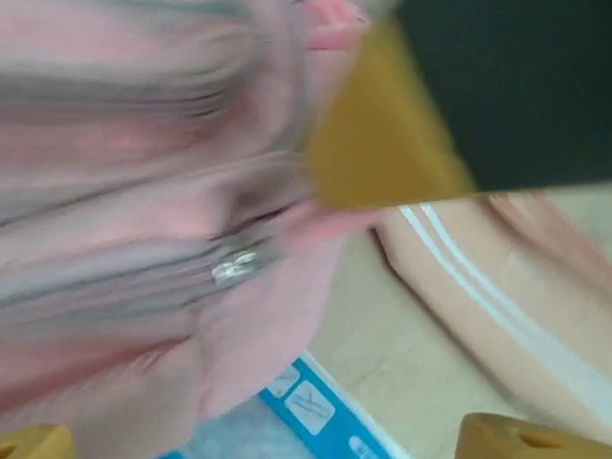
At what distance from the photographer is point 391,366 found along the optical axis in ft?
0.892

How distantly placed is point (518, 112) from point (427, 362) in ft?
0.721

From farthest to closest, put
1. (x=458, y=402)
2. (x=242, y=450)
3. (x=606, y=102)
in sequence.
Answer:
(x=458, y=402), (x=242, y=450), (x=606, y=102)

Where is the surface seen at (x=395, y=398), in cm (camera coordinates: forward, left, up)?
(26.4, -4.1, -7.7)

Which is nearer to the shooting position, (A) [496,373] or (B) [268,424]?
(B) [268,424]

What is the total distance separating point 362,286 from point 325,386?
63 millimetres

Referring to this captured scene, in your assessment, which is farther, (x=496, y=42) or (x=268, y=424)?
(x=268, y=424)

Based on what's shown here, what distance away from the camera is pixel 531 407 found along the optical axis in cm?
29.5

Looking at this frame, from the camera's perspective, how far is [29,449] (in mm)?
77

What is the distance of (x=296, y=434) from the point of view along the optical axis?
224 millimetres

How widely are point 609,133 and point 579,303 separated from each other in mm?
285

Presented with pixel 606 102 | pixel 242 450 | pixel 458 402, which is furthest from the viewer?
pixel 458 402

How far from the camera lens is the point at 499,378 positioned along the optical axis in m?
0.297

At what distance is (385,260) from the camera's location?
1.001 ft

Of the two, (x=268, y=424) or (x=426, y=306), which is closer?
(x=268, y=424)

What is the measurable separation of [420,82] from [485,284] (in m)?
0.244

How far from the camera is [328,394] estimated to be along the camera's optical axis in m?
0.240

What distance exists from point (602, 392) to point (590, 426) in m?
0.019

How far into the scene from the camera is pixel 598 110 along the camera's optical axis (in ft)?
0.251

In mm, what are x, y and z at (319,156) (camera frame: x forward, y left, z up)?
(104, -2, 13)

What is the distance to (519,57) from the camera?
0.080m

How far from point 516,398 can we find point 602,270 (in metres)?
0.108

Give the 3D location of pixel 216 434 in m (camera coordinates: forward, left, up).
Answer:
(0.211, 0.034, -0.077)
